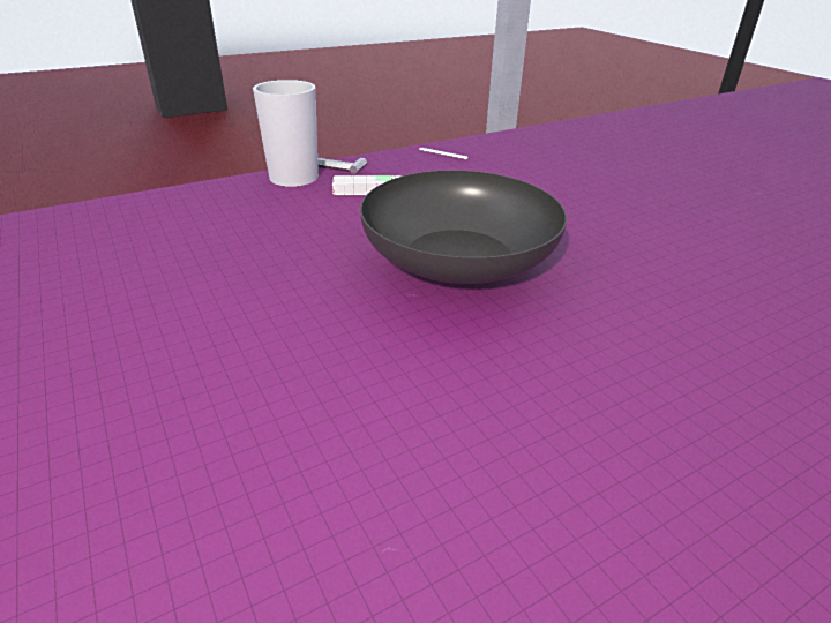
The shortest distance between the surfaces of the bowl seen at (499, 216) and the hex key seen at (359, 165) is 125 millimeters.
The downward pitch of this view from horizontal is 35 deg.
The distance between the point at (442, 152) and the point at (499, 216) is 190 millimeters.
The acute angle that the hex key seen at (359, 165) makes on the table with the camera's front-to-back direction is 72 deg.
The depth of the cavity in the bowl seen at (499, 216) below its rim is 38 millimeters.
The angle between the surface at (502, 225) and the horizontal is 31 deg.
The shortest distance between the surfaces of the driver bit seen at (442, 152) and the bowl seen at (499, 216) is 149 millimeters.
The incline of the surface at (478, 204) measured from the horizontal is 43 deg.
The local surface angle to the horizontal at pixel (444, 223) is 27 deg.
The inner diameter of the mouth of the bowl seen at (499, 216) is 144 millimeters.
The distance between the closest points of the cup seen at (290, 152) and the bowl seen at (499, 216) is 123 millimeters.
